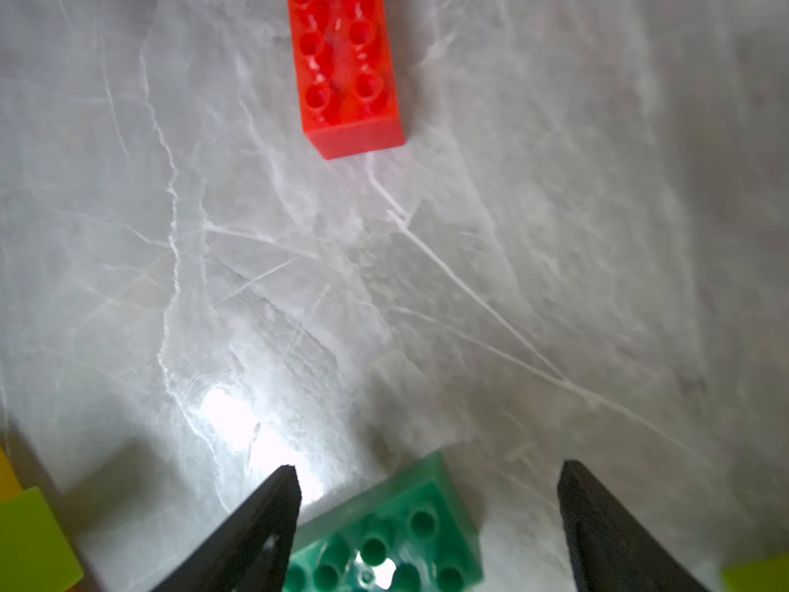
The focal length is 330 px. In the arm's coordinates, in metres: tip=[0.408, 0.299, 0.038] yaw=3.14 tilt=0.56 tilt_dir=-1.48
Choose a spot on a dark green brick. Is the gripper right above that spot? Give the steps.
Dark green brick: at (385, 539)
Spot straight below the gripper: (425, 469)
Error right in the picture ≈ -0.012 m
Error up in the picture ≈ -0.017 m
Picture right, in the arm's axes = (cos(yaw), sin(yaw)) = (cos(3.14), sin(3.14)) = (-1.000, 0.002)
Picture up, in the arm's axes = (-sin(yaw), cos(yaw)) = (-0.002, -1.000)
Move = error right * picture right + error up * picture up = -0.012 * (-1.000, 0.002) + (-0.017) * (-0.002, -1.000) = (0.012, 0.017) m
Goal = tip + move = (0.408, 0.299) + (0.012, 0.017) = (0.420, 0.316) m
Distance to move = sqrt(0.012^2 + 0.017^2) = 0.021 m
Lined up (within 0.02 m)? 0.021 >= 0.02, so no
